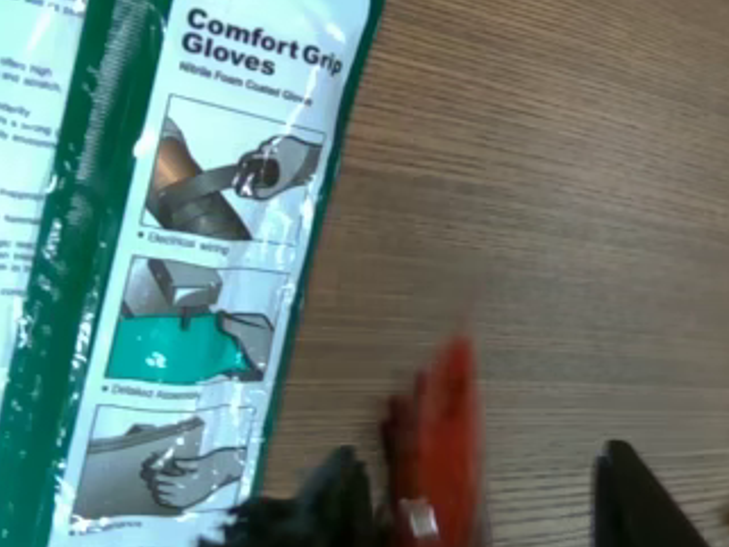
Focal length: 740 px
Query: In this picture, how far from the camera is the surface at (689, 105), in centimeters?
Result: The surface at (689, 105) sits about 30.7 centimeters away.
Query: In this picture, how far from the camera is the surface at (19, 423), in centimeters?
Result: The surface at (19, 423) sits about 23.1 centimeters away.
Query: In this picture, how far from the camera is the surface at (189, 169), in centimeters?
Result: The surface at (189, 169) sits about 22.3 centimeters away.
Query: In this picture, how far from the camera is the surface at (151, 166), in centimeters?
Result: The surface at (151, 166) sits about 22.0 centimeters away.
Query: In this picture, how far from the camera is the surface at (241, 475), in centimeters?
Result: The surface at (241, 475) sits about 26.5 centimeters away.
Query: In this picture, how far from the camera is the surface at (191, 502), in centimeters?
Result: The surface at (191, 502) sits about 25.9 centimeters away.
